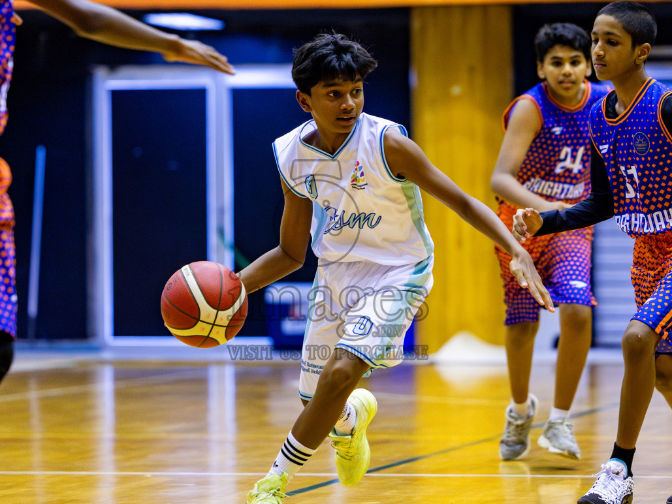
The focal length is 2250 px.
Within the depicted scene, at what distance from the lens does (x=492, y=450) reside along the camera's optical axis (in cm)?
1052

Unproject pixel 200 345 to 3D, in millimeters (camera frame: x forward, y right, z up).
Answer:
(7716, -466, -319)

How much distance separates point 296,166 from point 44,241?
57.0 feet

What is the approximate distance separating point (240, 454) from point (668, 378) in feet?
11.3

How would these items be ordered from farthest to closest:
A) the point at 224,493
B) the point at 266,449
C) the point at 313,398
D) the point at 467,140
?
the point at 467,140, the point at 266,449, the point at 224,493, the point at 313,398

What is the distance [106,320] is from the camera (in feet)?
81.1

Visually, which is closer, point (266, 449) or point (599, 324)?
point (266, 449)

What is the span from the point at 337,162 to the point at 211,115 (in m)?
16.7

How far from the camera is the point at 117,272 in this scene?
24663mm

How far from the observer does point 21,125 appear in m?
24.7

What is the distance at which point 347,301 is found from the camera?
7.41 m

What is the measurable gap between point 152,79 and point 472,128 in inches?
176

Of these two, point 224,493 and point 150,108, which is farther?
point 150,108

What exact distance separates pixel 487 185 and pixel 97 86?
17.1 ft

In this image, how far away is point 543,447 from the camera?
10.2 metres

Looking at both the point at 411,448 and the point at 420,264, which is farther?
the point at 411,448

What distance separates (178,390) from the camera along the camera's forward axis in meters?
16.7

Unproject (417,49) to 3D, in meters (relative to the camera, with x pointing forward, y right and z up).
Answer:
(21.51, 0.78, 1.93)

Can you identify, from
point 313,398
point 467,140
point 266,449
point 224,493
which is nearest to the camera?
point 313,398

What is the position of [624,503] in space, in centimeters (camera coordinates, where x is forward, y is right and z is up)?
(710, 91, -79)

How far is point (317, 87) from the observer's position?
286 inches

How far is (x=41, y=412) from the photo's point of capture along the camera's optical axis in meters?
14.1

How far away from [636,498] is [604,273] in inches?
569
